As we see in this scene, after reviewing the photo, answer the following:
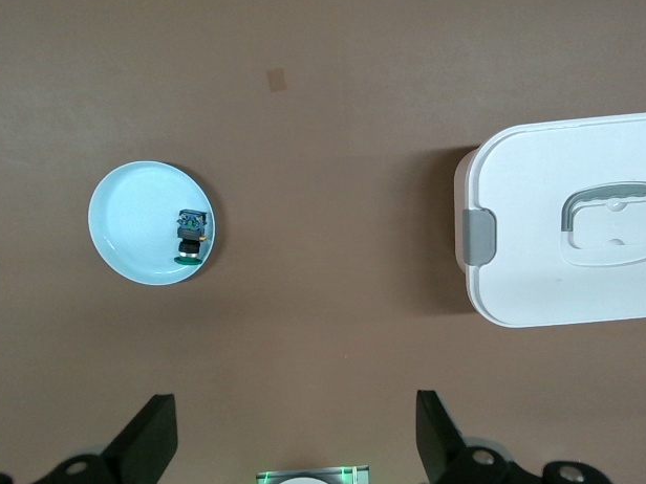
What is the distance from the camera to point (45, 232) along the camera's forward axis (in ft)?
2.029

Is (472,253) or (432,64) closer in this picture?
(472,253)

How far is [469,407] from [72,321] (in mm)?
668

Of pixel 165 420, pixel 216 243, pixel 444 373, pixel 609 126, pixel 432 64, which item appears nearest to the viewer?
pixel 165 420

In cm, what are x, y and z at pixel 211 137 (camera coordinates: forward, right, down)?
(58.8, -16.2, -15.1)

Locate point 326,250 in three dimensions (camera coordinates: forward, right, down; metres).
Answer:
(0.624, 0.005, 0.014)

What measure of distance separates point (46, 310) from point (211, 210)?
0.328m

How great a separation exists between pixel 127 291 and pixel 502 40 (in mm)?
668

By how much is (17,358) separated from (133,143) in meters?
0.413

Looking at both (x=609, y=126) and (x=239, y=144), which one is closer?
(x=609, y=126)

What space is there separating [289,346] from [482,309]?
0.312m

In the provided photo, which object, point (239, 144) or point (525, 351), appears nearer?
point (239, 144)

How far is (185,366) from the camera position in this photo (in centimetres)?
66.5

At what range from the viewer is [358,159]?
59.5cm

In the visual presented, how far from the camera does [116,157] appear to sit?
59.5 cm

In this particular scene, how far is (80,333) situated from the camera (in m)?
0.654

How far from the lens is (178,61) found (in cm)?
56.6

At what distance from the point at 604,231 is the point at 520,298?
120 mm

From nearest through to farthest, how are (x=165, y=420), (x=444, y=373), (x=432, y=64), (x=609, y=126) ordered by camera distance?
(x=165, y=420) → (x=609, y=126) → (x=432, y=64) → (x=444, y=373)

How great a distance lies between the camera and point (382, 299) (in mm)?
640

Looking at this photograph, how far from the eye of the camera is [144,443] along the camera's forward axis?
0.404ft

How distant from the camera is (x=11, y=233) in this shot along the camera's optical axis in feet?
2.031

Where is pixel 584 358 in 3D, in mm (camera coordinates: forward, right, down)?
(660, 431, 193)
